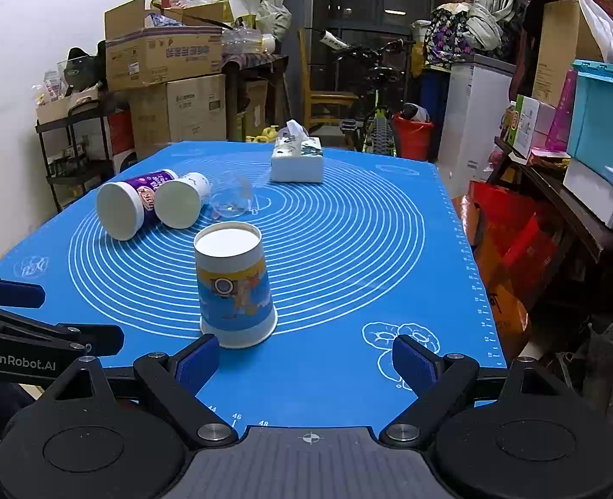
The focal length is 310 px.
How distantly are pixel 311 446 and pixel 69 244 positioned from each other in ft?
1.542

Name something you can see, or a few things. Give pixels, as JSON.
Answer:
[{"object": "bicycle", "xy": [376, 106]}]

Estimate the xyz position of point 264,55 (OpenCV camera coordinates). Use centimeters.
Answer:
(-23.4, -108.0, 153.7)

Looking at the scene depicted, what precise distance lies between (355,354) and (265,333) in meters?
0.075

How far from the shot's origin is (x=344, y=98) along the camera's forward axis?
6.636ft

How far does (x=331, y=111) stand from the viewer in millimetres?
2805

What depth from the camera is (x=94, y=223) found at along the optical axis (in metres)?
0.418

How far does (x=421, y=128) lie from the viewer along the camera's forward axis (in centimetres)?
198.2

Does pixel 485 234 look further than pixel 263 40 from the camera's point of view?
No

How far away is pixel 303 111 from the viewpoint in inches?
82.30

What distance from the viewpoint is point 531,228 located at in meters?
0.722

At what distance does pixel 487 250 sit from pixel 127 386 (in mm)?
784

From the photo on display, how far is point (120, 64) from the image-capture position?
0.912 meters

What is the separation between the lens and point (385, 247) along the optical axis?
0.379m

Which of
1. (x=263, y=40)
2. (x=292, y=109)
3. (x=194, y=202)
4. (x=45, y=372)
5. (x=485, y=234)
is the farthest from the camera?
(x=292, y=109)

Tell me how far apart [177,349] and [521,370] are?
0.795 feet

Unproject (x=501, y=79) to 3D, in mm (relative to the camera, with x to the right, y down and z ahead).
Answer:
(877, -783, 1100)

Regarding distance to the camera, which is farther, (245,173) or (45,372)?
(245,173)
